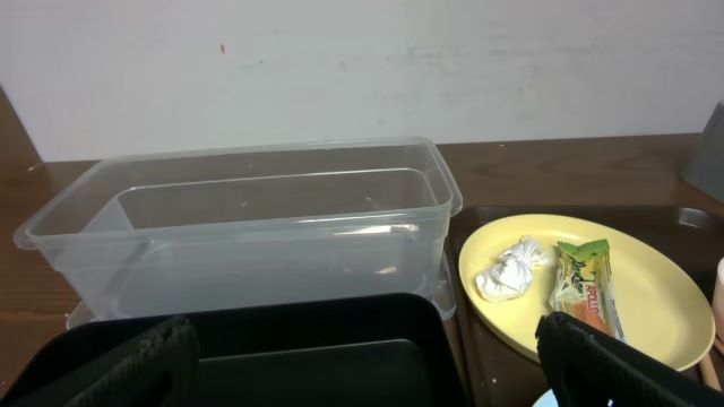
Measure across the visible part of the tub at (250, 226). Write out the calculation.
Physical size ≈ 30.0 cm
Opposite edges: (18, 244), (454, 214)
Size in the image = sqrt((454 - 18)^2 + (244 - 214)^2) = 437 px
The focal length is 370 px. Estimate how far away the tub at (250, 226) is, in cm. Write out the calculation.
Depth = focal length * physical size / size in the image = 370 * 30.0 / 437 = 25.4 cm
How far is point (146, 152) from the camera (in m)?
0.60
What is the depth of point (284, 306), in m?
0.27
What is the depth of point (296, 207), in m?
0.40
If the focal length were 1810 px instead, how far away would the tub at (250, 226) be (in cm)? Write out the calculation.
Depth = focal length * physical size / size in the image = 1810 * 30.0 / 437 = 124.3 cm
